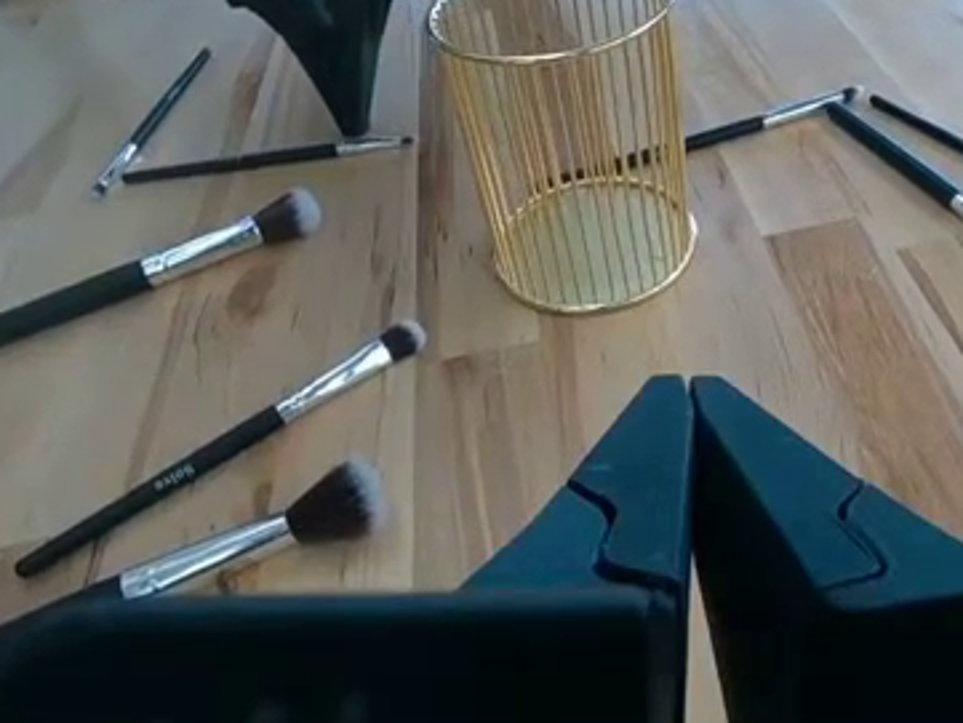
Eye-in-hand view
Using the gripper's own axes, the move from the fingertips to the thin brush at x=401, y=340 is 8.6 centimeters left, 7.7 centimeters down and 18.1 centimeters forward.
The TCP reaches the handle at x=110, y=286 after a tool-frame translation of 21.2 centimeters left, 7.4 centimeters down and 22.3 centimeters forward.
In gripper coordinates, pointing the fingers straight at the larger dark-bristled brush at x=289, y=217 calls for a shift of 14.7 centimeters left and 5.4 centimeters down.
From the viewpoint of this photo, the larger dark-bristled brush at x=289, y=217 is 36.3 centimeters away.
